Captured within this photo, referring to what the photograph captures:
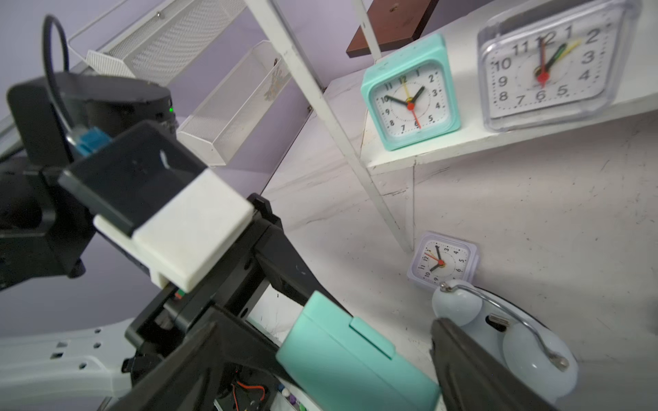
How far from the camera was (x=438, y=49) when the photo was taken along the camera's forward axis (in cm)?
14.5

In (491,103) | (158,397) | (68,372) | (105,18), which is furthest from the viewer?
(105,18)

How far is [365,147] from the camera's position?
0.23 meters

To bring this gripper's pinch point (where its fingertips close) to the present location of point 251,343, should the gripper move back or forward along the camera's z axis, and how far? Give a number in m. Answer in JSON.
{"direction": "forward", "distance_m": 0.028}

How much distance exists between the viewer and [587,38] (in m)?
0.12

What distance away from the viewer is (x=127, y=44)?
1.482ft

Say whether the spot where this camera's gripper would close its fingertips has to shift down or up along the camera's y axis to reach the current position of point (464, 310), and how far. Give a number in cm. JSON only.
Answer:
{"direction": "down", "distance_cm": 2.5}

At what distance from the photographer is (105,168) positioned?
0.214ft

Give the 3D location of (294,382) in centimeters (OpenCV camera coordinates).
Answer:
(-1.6, 8.9, 12.0)

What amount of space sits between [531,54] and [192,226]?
185 millimetres

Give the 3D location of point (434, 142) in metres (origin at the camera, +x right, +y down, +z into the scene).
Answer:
(0.088, -0.044, 0.186)

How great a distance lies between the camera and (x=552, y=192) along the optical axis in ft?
0.88

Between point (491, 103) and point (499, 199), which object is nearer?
point (491, 103)

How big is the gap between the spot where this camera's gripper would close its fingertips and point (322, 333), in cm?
0.2

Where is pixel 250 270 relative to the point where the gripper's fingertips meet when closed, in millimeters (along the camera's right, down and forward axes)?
(-49, -9, 54)

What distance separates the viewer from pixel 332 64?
768 millimetres

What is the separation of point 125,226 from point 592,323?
1.081 ft

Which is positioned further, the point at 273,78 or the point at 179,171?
the point at 273,78

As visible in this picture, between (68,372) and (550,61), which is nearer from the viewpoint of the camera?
(550,61)

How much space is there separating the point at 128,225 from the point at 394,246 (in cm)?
32.1

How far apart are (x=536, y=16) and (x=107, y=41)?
64.4 cm

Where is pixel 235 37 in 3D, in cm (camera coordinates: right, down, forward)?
(-24.5, -41.8, 63.1)

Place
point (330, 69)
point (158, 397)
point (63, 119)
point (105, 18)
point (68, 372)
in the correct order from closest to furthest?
1. point (158, 397)
2. point (63, 119)
3. point (68, 372)
4. point (105, 18)
5. point (330, 69)

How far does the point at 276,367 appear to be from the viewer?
123 mm

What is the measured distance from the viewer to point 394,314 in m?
0.29

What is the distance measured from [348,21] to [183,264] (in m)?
0.76

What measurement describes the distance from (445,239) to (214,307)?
25.5cm
